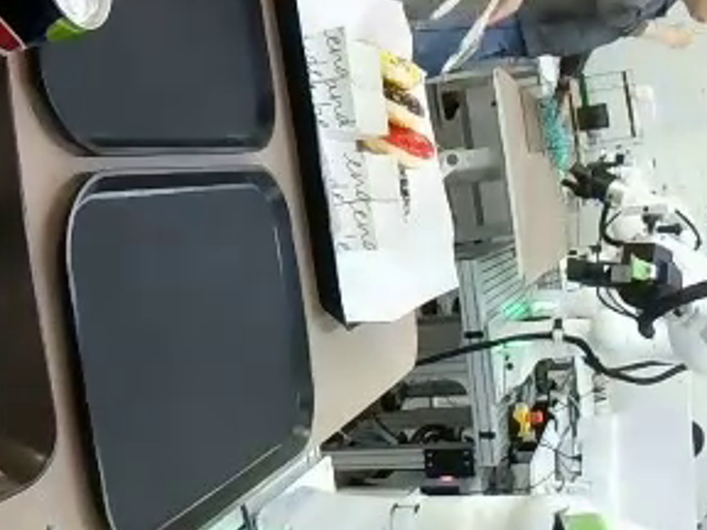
### What is the distance between the camera and the spot at pixel (470,450), in millimeters? A rough figure will do. Number only.
2737

### Camera distance of the spot at pixel (114,403), in millimeters? A rough figure will do. Number only.
555

### By what amount is the spot at pixel (506,511) deeper than the spot at pixel (57,65), in millimeters? A rough figure will do. Number only.
507

### How far is the spot at pixel (362,143) located from the spot at pixel (114,460), in millimeters? A rough figure will do. Number only.
498

### distance camera the spot at pixel (114,460)
Report lengths in millimeters. A rough figure will do. Number only.
548

